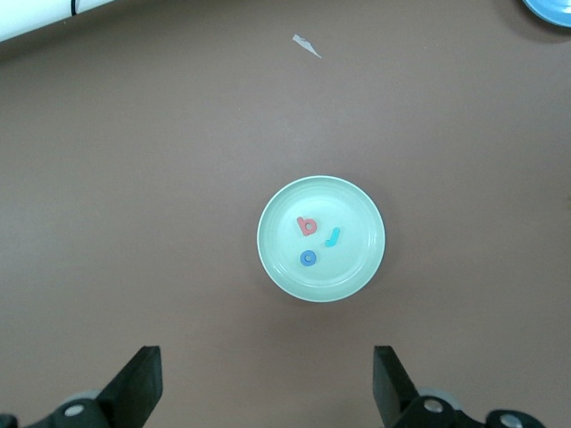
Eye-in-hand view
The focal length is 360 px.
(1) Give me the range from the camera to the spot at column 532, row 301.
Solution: About 0.564 m.
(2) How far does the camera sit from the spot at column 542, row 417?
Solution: About 0.574 m.
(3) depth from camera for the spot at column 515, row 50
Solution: About 0.540 m.
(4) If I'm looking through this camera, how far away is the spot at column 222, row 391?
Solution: About 0.607 m.
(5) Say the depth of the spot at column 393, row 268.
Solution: About 0.575 m.
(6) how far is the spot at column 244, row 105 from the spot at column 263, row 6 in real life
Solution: About 0.155 m.
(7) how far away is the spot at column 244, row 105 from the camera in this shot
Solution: About 0.572 m.
